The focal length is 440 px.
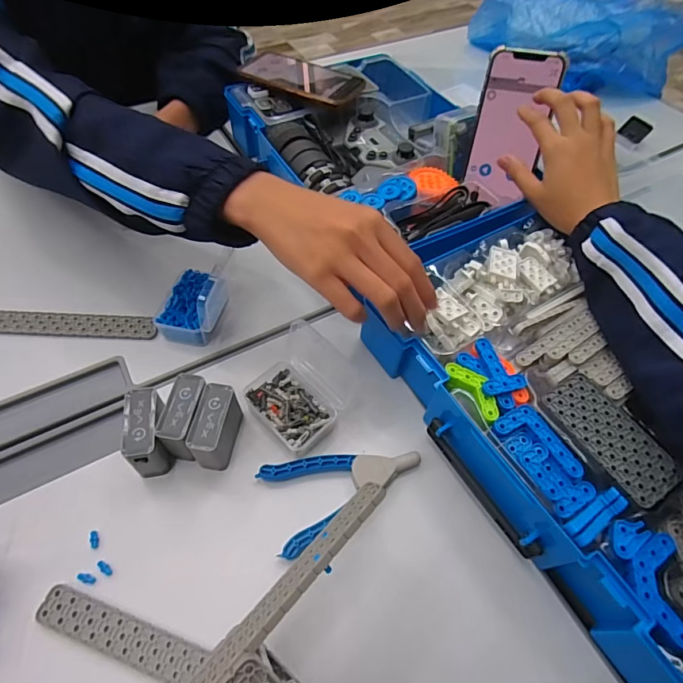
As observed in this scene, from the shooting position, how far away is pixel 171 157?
32.7cm

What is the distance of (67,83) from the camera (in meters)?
0.370

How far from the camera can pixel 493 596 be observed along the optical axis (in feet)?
1.064

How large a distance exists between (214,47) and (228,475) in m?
0.624

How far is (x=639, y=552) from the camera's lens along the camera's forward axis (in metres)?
0.285

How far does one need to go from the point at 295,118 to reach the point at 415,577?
1.678 ft

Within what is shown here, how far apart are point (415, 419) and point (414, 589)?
0.134 metres

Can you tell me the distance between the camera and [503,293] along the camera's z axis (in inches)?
15.56

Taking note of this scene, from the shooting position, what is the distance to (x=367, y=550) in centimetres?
33.4

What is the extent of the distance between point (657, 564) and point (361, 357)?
0.881 ft

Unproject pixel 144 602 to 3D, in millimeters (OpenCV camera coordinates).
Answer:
(-140, 185, 309)

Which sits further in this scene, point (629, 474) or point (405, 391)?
point (405, 391)

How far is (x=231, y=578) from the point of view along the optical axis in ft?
1.063

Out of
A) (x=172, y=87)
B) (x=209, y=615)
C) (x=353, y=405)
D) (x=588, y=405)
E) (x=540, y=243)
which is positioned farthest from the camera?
(x=172, y=87)

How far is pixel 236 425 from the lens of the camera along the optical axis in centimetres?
37.5

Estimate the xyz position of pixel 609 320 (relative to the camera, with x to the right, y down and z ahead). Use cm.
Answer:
(22.8, -1.8, 37.0)

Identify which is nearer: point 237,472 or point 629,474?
point 629,474

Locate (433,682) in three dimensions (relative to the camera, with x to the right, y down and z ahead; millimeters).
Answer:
(62, 232, 295)

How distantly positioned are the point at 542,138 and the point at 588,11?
1.678 feet

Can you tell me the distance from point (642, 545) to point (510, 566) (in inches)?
3.62

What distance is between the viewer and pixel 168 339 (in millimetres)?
430

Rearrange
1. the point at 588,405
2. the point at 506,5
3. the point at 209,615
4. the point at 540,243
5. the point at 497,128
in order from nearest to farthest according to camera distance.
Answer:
the point at 209,615, the point at 588,405, the point at 540,243, the point at 497,128, the point at 506,5
